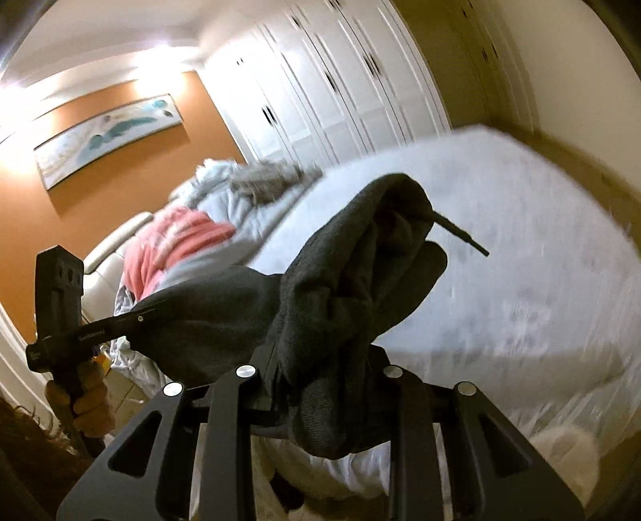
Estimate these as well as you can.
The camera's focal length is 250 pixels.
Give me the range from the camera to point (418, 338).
36.4cm.
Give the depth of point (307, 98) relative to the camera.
209.3cm.
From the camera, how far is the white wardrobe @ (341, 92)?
195.3cm.
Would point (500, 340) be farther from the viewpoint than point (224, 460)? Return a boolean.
True
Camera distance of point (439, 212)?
63.7cm.
